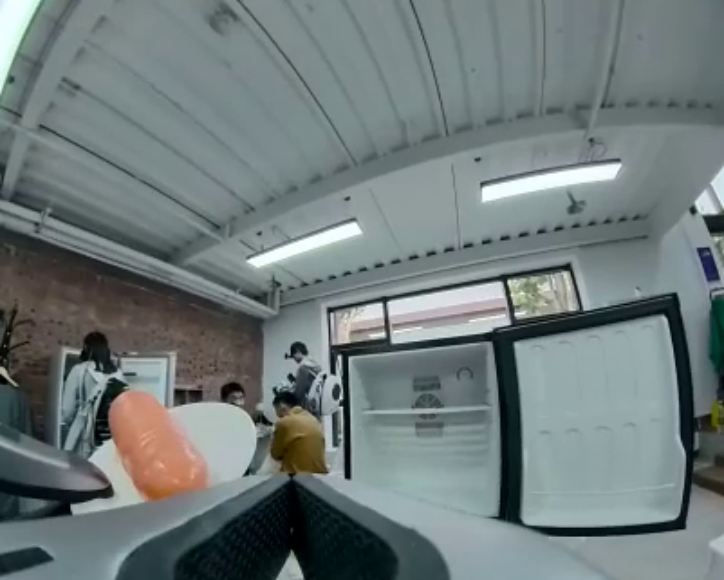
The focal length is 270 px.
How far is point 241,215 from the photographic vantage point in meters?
2.48

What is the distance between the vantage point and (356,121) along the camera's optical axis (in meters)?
1.82

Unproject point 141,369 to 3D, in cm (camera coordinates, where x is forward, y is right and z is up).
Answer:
(152.2, -160.4, -54.7)

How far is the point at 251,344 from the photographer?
3.93 metres

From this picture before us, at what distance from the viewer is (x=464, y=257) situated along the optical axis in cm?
357.9

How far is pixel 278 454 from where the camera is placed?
68.87 inches

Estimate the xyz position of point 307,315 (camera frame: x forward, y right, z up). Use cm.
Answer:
(413.4, -82.3, -38.0)

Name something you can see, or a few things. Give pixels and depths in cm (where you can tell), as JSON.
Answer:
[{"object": "plate", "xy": [213, 439]}, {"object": "fridge", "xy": [426, 423], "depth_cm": 80.6}]

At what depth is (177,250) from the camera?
277.3cm

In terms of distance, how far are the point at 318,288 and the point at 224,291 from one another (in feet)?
4.69

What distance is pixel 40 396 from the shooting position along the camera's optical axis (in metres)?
1.12

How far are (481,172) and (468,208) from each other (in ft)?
1.72

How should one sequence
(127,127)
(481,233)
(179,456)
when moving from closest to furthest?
(179,456)
(127,127)
(481,233)

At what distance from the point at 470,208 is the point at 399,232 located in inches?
30.62

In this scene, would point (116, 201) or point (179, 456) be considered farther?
point (116, 201)

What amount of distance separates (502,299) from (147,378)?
4.09 metres

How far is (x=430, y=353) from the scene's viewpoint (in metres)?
0.71

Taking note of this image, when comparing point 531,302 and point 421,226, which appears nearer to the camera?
point 421,226
